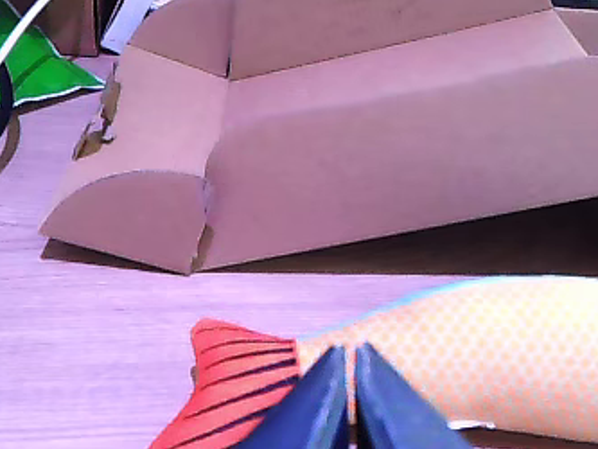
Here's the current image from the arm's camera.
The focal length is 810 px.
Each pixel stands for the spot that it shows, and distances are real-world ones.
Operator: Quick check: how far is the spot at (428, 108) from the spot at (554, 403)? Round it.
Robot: roughly 11 cm
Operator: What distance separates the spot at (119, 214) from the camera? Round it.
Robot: roughly 33 cm
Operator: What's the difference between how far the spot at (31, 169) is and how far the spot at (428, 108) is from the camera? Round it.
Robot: roughly 11 cm
